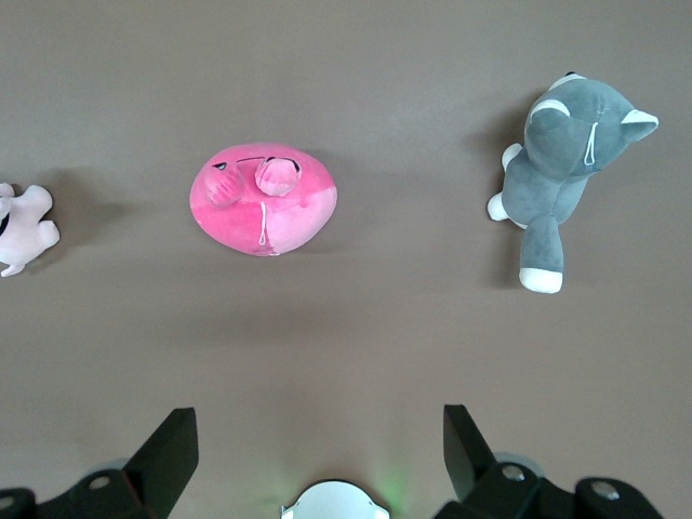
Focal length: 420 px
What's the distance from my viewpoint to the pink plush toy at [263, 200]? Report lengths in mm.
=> It's roughly 485 mm from the lens.
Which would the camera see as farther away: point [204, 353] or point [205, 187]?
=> Point [204, 353] is the farther one.
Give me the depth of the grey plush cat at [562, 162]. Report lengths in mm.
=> I'd say 487 mm.
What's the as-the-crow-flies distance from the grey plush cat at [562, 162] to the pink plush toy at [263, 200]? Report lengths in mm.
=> That's roughly 353 mm.
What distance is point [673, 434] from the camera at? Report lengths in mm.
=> That's 688 mm.
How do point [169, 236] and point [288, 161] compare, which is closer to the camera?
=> Point [288, 161] is in front.
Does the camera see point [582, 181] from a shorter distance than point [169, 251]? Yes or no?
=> yes
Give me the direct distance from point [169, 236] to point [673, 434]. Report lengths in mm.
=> I get 882 mm.
